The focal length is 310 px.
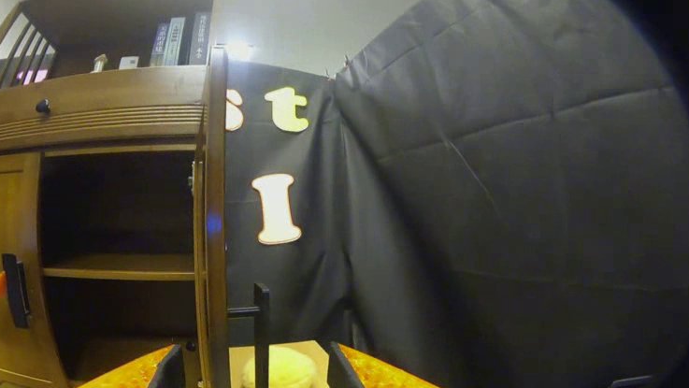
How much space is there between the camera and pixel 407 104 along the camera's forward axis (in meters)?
0.989

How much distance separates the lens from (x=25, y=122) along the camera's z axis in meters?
0.275

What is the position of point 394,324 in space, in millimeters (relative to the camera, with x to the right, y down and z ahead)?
(199, 491, 939)

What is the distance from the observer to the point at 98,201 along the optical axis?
0.586 metres

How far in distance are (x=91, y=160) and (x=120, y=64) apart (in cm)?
41.8

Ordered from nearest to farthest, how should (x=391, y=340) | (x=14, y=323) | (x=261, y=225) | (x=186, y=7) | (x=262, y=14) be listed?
(x=14, y=323)
(x=186, y=7)
(x=391, y=340)
(x=261, y=225)
(x=262, y=14)

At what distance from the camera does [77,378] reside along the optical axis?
30.0 centimetres

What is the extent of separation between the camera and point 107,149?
35.0 cm

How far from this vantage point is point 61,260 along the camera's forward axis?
1.155ft

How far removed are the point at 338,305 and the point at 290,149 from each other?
0.808 m

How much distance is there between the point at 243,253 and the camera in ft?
3.764

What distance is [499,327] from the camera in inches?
24.07

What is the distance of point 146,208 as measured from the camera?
25.52 inches

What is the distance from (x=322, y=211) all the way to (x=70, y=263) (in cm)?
105.2

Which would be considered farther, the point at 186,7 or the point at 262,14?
the point at 262,14

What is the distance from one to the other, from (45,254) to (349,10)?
6.344 ft

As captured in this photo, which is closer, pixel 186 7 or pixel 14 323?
pixel 14 323

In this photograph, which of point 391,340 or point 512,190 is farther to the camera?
point 391,340

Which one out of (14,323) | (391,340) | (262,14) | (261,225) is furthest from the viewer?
(262,14)

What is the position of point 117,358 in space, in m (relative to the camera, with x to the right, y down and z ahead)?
(-0.501, 0.439, 0.450)

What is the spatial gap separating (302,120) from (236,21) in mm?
821

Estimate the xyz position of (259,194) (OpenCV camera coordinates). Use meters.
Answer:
(-0.352, 0.002, 1.218)

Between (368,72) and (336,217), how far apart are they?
2.411 feet
